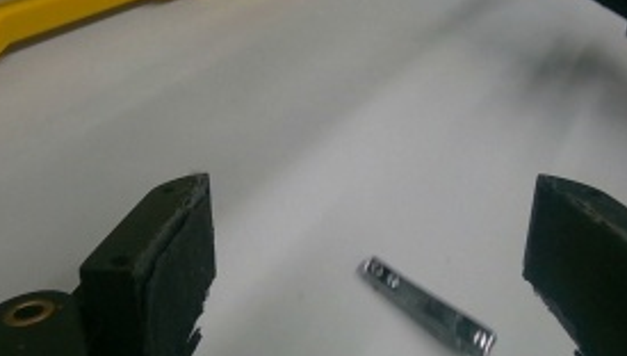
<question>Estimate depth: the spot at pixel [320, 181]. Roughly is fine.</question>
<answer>9 in.</answer>
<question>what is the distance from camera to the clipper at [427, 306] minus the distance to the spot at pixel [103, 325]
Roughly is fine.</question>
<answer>5 in farther.</answer>
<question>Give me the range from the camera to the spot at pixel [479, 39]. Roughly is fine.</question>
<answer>It's roughly 14 in from the lens.</answer>
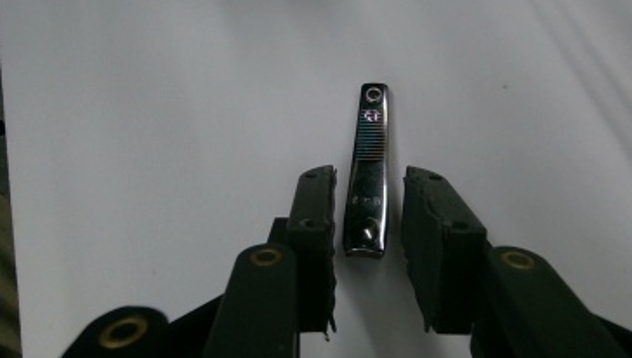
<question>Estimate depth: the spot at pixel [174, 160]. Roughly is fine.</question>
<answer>5 in.</answer>
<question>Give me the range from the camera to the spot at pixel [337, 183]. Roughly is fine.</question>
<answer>It's roughly 5 in from the lens.</answer>
